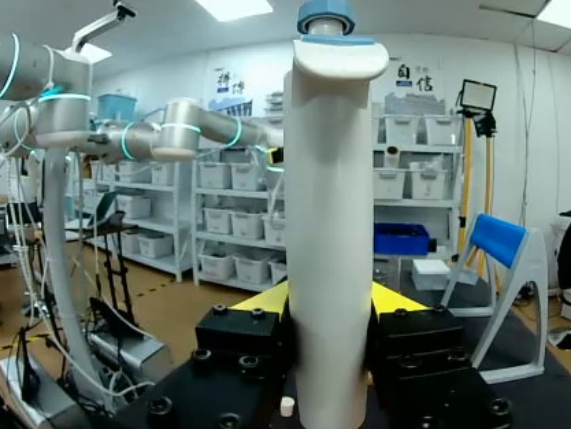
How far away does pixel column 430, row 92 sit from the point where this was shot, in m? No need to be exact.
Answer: 2.32 meters.
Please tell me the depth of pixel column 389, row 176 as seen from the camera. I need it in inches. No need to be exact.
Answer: 78 inches.
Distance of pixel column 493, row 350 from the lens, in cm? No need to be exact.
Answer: 42 centimeters.
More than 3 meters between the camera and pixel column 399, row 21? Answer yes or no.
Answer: No.
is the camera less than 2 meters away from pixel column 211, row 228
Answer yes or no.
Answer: No.
